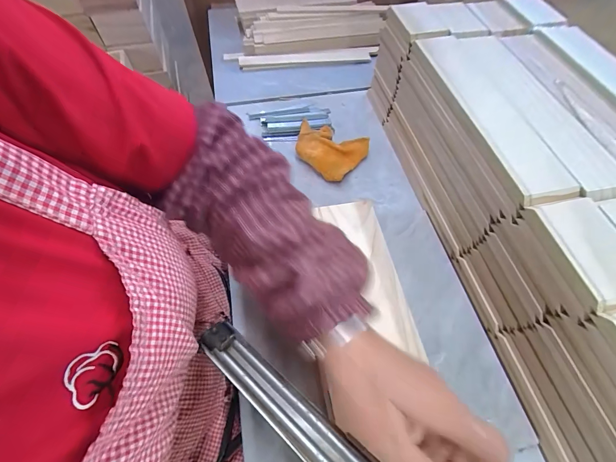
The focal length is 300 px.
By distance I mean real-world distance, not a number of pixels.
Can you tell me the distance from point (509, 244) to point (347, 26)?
0.61m

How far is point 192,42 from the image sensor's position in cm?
89.8

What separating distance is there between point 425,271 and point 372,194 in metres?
0.15

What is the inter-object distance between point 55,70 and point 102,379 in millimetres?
163

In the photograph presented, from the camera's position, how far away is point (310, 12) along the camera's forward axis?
26.21 inches

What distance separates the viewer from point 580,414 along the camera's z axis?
0.28 m

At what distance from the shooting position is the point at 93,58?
0.18 meters

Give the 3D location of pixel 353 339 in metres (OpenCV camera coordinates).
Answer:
(0.030, 0.071, 0.197)

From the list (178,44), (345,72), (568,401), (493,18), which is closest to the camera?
(568,401)

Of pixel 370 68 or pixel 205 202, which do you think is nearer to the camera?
pixel 205 202

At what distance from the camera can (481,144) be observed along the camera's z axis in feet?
1.09

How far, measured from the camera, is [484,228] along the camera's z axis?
33.6cm

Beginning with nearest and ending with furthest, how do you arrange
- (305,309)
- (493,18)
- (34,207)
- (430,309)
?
1. (34,207)
2. (305,309)
3. (430,309)
4. (493,18)

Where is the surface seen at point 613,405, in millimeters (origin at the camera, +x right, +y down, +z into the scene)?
(246, 140, 242)

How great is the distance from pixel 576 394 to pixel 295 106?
22.67 inches

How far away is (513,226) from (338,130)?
1.159 ft

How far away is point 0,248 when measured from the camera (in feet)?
0.42

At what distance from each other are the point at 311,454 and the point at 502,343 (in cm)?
26.5

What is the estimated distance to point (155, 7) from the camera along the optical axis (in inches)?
33.98

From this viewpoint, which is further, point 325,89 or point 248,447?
point 325,89

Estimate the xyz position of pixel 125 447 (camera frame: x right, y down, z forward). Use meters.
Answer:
(-0.098, 0.116, 0.160)

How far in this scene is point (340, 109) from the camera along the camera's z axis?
23.33 inches

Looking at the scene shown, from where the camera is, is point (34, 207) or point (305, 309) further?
point (305, 309)
